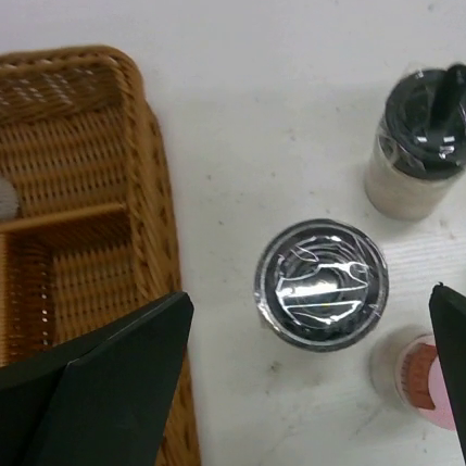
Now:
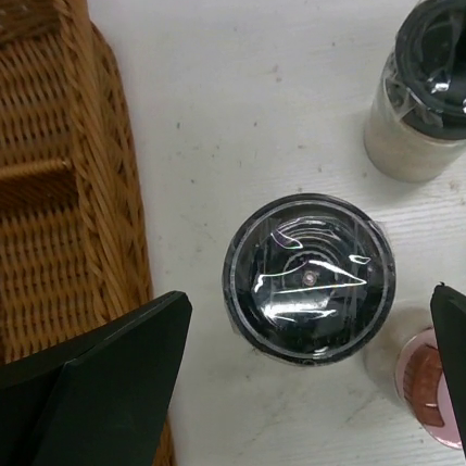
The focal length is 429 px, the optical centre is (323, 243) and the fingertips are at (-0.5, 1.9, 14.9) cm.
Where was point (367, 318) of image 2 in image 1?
[367, 313]
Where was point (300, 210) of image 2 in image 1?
[314, 232]
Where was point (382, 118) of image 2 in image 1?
[379, 167]
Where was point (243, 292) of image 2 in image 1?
[270, 295]
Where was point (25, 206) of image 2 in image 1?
[81, 245]
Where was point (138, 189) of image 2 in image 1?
[175, 230]
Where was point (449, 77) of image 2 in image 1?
[426, 132]
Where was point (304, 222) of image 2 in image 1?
[318, 241]
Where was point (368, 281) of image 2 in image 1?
[367, 285]
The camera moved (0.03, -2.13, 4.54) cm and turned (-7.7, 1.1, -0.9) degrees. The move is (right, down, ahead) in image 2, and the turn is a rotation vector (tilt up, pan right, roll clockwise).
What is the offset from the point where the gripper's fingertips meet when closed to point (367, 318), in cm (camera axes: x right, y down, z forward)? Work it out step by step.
Match in image 1: (367, 313)
Lens distortion: small
Corrected for the turn = (367, 313) rotated by (7.7, -1.1, 0.9) degrees = (358, 255)
Shift in y = 255 - 318 = -63 px
Pixels from centre = 255 - 243 = 12 px
Depth = (focal length · move down - pixels from centre · move ahead) / shift = (429 · (-2.13) - 12 · 4.54) / (-63) = (-913.77 - 54.48) / (-63) = -968.25 / (-63) = 15.4 cm
Right of the camera = (x - centre x) · depth / focal length = (367 - 323) · 15.4 / 429 = 1.6 cm
Down from the camera = (y - centre y) · depth / focal length = (318 - 243) · 15.4 / 429 = 2.7 cm
Offset = (right, down, depth) - fingertips = (1.6, 2.7, 15.4) - (-0.5, 1.9, 14.9) = (2.1, 0.8, 0.5) cm
Would the fingertips close on that exact spot? maybe
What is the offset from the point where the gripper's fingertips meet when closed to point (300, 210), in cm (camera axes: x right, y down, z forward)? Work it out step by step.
Match in image 1: (314, 232)
Lens distortion: small
Corrected for the turn = (314, 232) rotated by (7.7, -1.1, 0.9) degrees = (306, 174)
Shift in y = 174 - 210 = -36 px
Pixels from centre = 174 - 243 = -69 px
Depth = (focal length · move down - pixels from centre · move ahead) / shift = (429 · (-2.13) - (-69) · 4.54) / (-36) = (-913.77 - (-313.26)) / (-36) = -600.51 / (-36) = 16.7 cm
Right of the camera = (x - centre x) · depth / focal length = (300 - 323) · 16.7 / 429 = -0.9 cm
Down from the camera = (y - centre y) · depth / focal length = (210 - 243) · 16.7 / 429 = -1.3 cm
Offset = (right, down, depth) - fingertips = (-0.9, -1.3, 16.7) - (-0.5, 1.9, 14.9) = (-0.4, -3.2, 1.8) cm
Would the fingertips close on that exact spot? no
